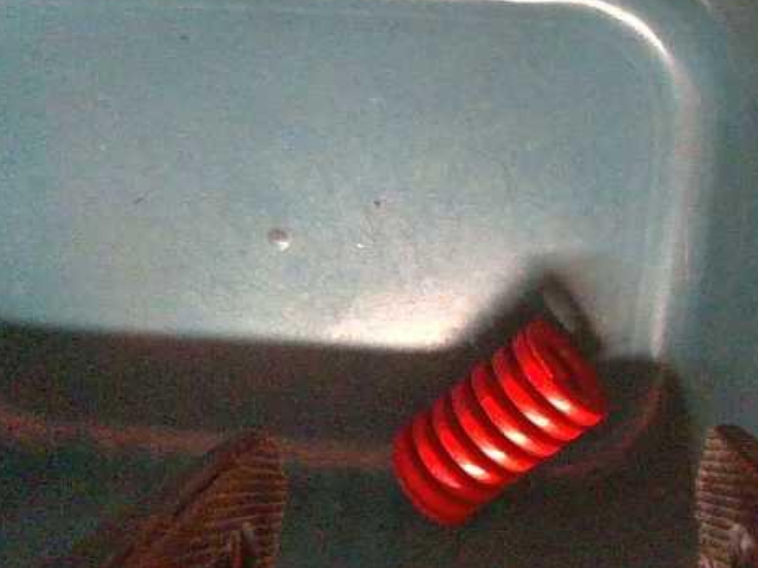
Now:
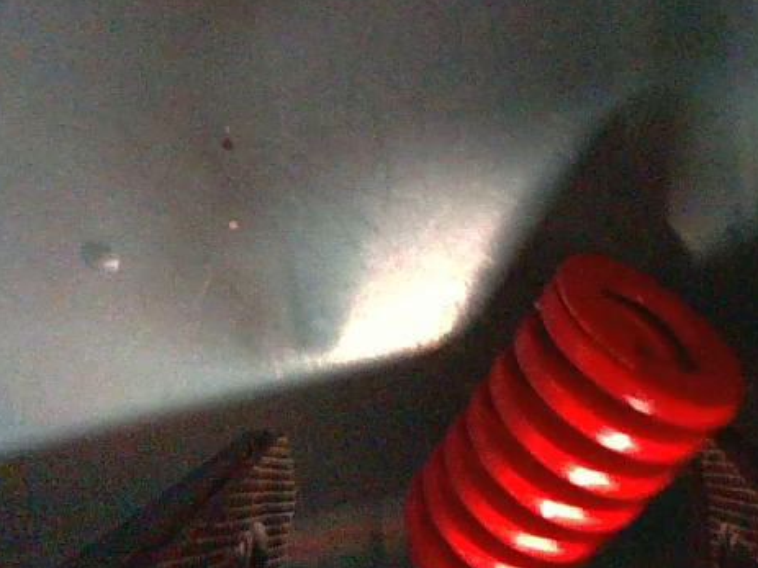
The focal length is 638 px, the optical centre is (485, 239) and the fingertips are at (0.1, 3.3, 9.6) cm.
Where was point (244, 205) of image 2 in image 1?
[371, 237]
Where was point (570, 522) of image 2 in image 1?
[502, 462]
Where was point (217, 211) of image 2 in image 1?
[355, 236]
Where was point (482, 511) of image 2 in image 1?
[451, 446]
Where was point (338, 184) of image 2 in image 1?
[426, 243]
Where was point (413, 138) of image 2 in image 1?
[473, 233]
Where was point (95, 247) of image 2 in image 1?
[278, 233]
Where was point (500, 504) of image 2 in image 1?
[463, 444]
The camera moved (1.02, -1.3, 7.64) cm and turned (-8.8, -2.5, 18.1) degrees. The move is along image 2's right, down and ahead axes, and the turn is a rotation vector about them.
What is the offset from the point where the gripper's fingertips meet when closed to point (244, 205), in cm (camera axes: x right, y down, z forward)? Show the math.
Match in image 1: (371, 237)
Lens distortion: small
Corrected for the turn = (371, 237) rotated by (8.8, 2.5, -18.1) degrees = (388, 172)
Disparity in x = 388 − 244 = 144 px
Pixels from centre = 388 − 485 = -97 px
Depth = (focal length × move right − pixels from centre × move ahead) / disparity = (638 × 1.02 − (-97) × 7.64) / 144 = (650.76 − (-741.08)) / 144 = 1391.84 / 144 = 9.7 cm
Right of the camera = (x − centre x) × depth / focal length = (244 − 485) × 9.7 / 638 = -3.7 cm
Down from the camera = (y − centre y) × depth / focal length = (205 − 239) × 9.7 / 638 = -0.5 cm
From the fingertips = (right, down, depth) − fingertips = (-3.7, -0.5, 9.7) − (0.1, 3.3, 9.6) = (-3.8, -3.8, 0.1) cm
Would the fingertips close on that exact spot? no
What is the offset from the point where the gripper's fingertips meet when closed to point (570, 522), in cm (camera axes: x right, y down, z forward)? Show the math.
Match in image 1: (502, 462)
Lens distortion: small
Corrected for the turn = (502, 462) rotated by (8.8, 2.5, -18.1) degrees = (579, 339)
Disparity in y = 339 − 522 = -183 px
Pixels from centre = 339 − 239 = 100 px
Depth = (focal length × move down − pixels from centre × move ahead) / disparity = (638 × (-1.3) − 100 × 7.64) / (-183) = (-829.4 − 764) / (-183) = -1593.4 / (-183) = 8.7 cm
Right of the camera = (x − centre x) × depth / focal length = (570 − 485) × 8.7 / 638 = 1.2 cm
Down from the camera = (y − centre y) × depth / focal length = (522 − 239) × 8.7 / 638 = 3.9 cm
From the fingertips = (right, down, depth) − fingertips = (1.2, 3.9, 8.7) − (0.1, 3.3, 9.6) = (1.1, 0.6, -0.9) cm
Would the fingertips close on that exact spot? yes
